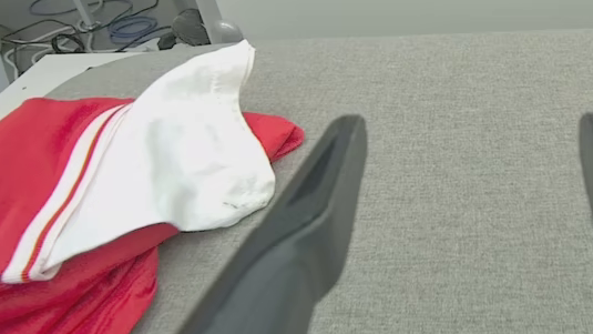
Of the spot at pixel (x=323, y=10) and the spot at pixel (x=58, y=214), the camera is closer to the spot at pixel (x=58, y=214).
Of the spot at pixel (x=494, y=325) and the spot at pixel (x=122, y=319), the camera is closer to the spot at pixel (x=494, y=325).
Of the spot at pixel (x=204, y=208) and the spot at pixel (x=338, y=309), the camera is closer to the spot at pixel (x=338, y=309).
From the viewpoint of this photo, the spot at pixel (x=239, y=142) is 0.329 m away.
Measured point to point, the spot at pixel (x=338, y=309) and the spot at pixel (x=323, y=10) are 0.543 m apart.
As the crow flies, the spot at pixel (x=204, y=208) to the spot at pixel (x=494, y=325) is 0.160 m.
